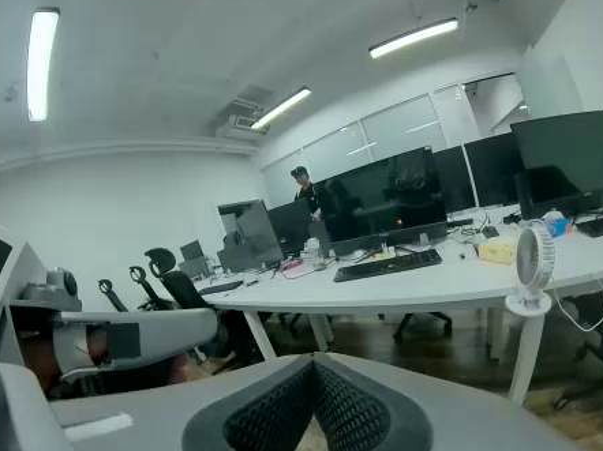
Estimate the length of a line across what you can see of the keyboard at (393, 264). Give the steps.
Physical span ≈ 44.9 cm
Edges: (335, 276), (438, 255)
Span in pixels = √((438 - 335)² + (276 - 255)²) = 105 px
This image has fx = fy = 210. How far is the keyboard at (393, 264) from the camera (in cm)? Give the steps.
Distance from the camera = focal length × physical span / span in pixels = 210 × 44.9 / 105 = 89.8 cm
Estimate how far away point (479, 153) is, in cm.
92.6
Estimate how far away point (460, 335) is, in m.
1.244
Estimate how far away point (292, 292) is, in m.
0.961
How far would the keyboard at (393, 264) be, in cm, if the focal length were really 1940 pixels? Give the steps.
Distance from the camera = focal length × physical span / span in pixels = 1940 × 44.9 / 105 = 829.6 cm
